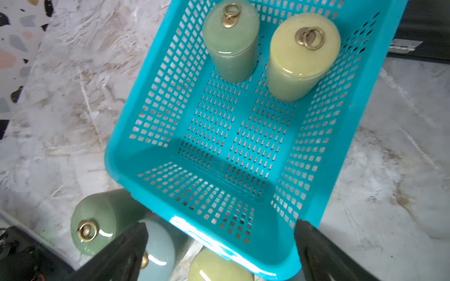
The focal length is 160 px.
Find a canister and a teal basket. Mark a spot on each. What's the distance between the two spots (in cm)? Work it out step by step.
Canister: pixel (232, 20), depth ~ 20.4 cm
Teal basket: pixel (228, 158), depth ~ 28.0 cm
Offset in the image plane ~ 17.5 cm
Depth offset = 28.0 - 20.4 = 7.6 cm
Straight-line distance = sqrt(offset in the image plane**2 + depth offset**2) = sqrt(17.5**2 + 7.6**2) = 19.1 cm
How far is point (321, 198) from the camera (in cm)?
15.6
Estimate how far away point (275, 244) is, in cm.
17.6
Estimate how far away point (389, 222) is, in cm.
22.7
